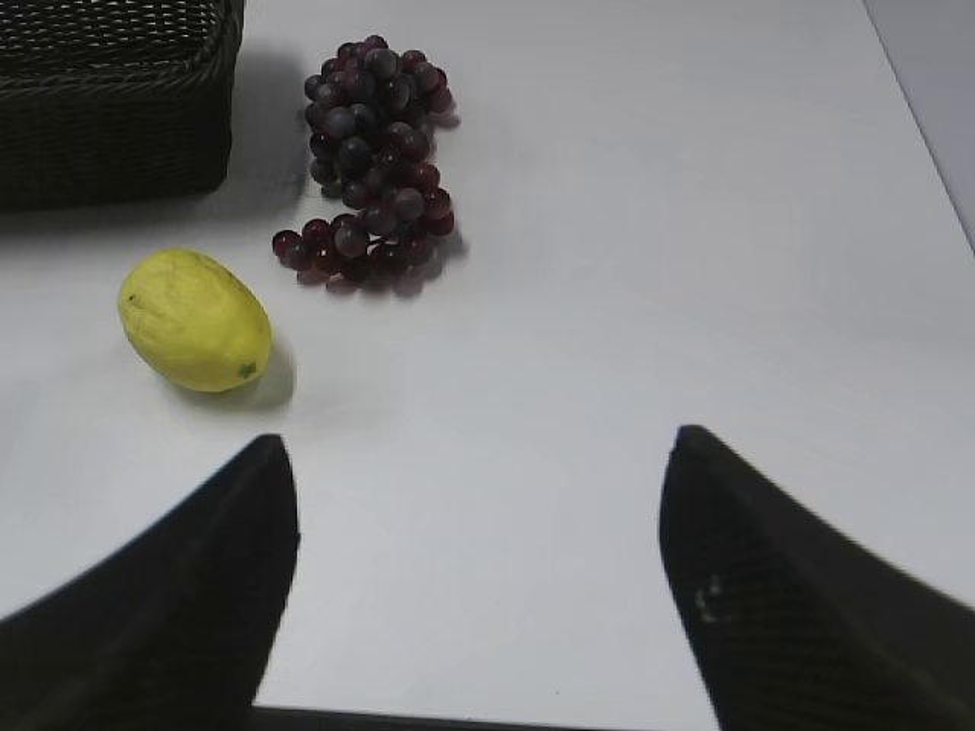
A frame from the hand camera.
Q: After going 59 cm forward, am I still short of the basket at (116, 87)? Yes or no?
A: no
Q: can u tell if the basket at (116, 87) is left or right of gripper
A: left
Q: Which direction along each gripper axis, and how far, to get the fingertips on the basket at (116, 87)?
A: 18.4 cm to the left, 3.0 cm up, 31.4 cm forward
